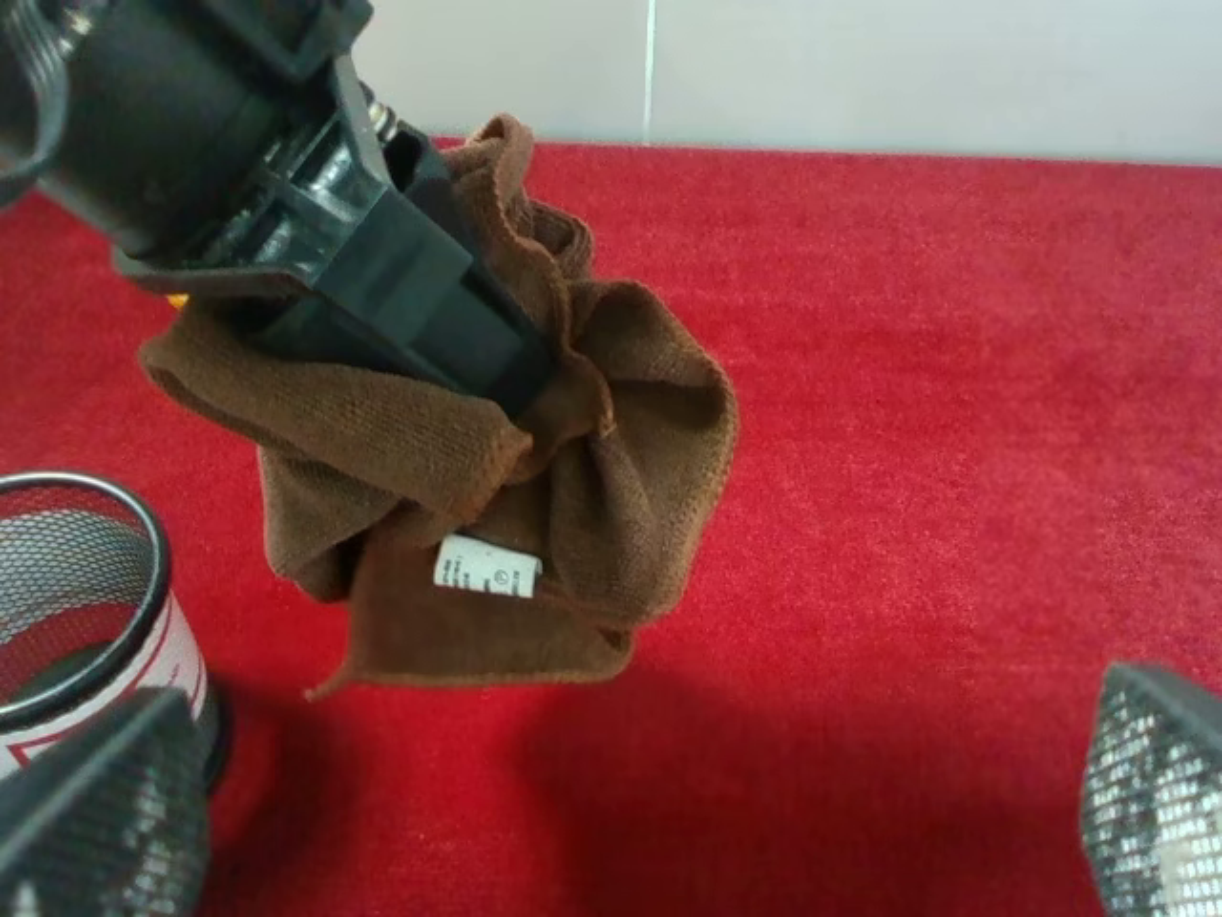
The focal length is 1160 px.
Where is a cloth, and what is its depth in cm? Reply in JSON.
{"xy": [379, 463], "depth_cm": 23.3}
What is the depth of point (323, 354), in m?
0.23
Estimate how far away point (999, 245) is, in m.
0.62
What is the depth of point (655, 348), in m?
0.26
